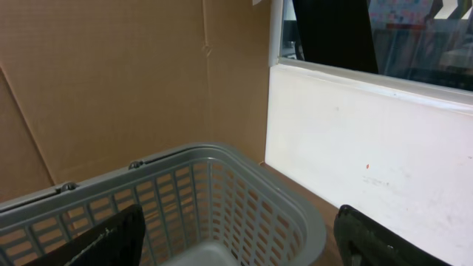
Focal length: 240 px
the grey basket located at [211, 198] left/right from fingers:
6 cm to the left.
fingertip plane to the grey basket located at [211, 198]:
31 cm.
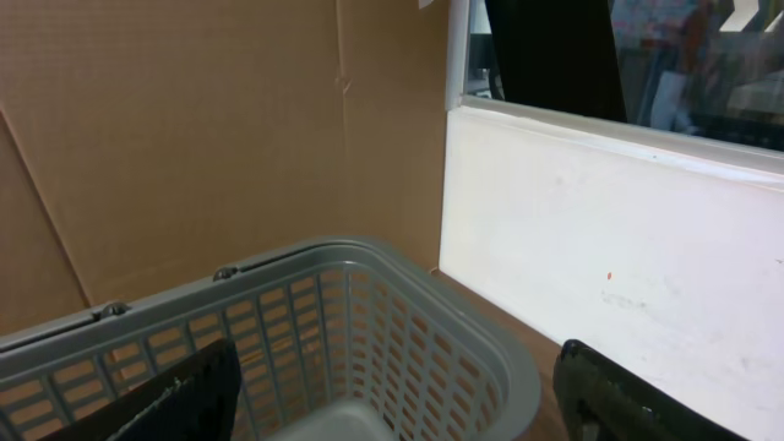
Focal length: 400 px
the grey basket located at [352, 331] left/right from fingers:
5 cm to the left.
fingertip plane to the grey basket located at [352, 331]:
31 cm.
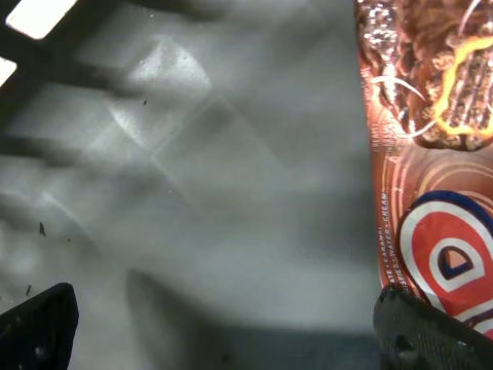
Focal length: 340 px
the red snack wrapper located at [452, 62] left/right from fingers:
6 cm to the right.
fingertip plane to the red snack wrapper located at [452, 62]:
2 cm.
